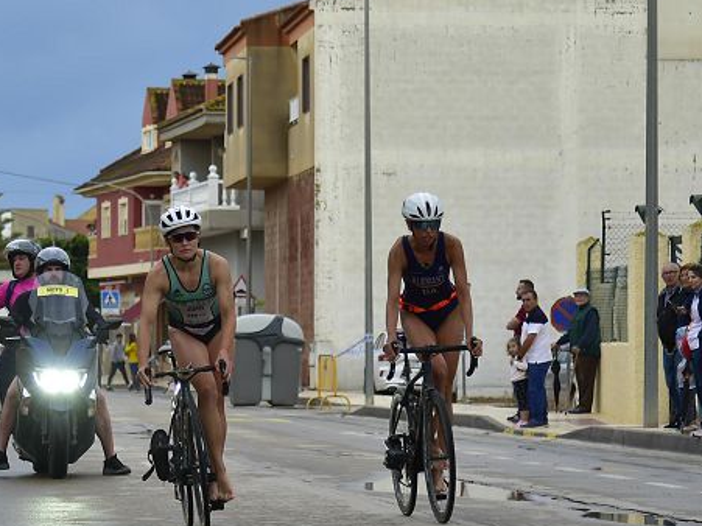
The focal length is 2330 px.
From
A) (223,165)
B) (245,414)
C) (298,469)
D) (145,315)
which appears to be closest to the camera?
(145,315)

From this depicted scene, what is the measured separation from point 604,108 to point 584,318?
23.0 metres

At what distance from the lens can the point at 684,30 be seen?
187 ft

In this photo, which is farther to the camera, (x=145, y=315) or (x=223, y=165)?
(x=223, y=165)

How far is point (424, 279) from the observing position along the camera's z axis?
14.3 metres

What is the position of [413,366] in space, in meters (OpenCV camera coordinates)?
(0.40, 0.67, 15.01)

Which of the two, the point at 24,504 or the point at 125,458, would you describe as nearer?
the point at 24,504

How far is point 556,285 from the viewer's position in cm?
5518

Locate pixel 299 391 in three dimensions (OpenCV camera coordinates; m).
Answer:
(-1.08, 2.72, 49.23)

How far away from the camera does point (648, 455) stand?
25183mm

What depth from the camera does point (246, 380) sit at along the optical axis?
46276mm

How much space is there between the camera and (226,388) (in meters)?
13.5

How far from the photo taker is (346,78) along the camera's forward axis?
55747 mm

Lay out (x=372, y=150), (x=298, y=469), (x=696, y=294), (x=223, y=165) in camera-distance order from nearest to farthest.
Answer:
(x=298, y=469) < (x=696, y=294) < (x=372, y=150) < (x=223, y=165)

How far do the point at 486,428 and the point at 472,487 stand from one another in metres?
15.2

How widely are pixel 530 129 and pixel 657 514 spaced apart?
39.7 meters

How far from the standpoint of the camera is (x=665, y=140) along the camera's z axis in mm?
54107

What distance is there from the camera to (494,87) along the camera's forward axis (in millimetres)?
54808

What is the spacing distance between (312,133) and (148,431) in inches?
1177

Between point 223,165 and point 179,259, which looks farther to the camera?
point 223,165

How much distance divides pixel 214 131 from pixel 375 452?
54769mm

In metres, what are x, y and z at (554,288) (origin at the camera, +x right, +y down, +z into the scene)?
(4.79, 0.61, 55.11)

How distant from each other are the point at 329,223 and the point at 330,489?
38.4 metres
